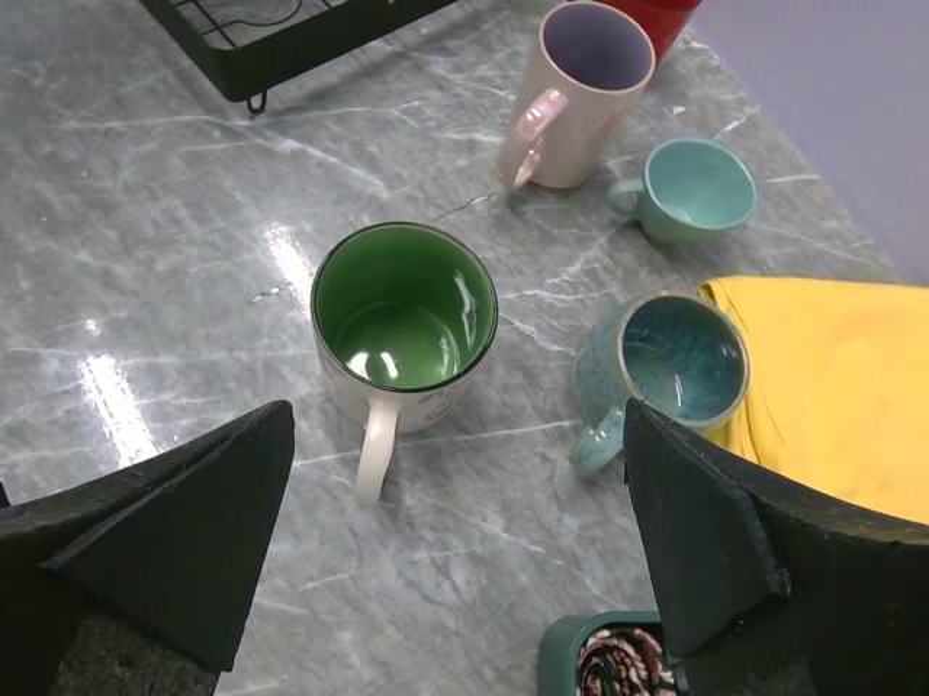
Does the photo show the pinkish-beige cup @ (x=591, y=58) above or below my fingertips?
above
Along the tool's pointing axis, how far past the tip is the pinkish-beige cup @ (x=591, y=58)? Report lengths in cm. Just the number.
36.6
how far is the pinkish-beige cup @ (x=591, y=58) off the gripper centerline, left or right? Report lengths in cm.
right by 9.1
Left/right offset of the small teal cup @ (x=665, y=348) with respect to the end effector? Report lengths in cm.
right by 14.7
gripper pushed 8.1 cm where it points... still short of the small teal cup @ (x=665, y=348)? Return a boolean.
true
